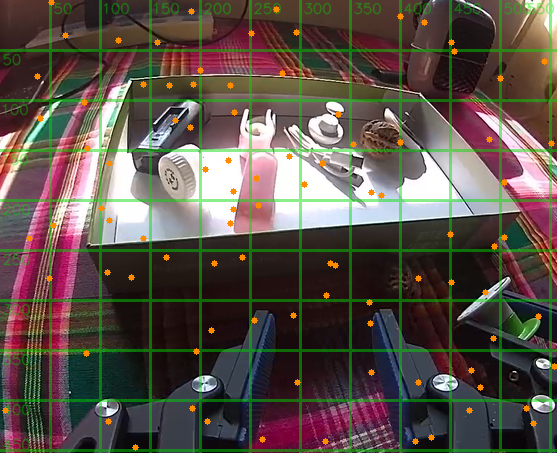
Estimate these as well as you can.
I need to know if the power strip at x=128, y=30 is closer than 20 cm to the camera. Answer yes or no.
no
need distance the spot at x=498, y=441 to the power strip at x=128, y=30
47 cm
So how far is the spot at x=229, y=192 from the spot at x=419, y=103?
19 cm
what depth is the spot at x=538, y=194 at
27 cm
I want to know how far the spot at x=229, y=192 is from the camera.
19 cm
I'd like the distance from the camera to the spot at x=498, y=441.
5 cm
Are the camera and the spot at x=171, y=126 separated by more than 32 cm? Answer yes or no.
no
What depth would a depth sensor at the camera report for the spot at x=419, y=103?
26 cm
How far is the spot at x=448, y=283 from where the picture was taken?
17 cm
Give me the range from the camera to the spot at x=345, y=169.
22 cm
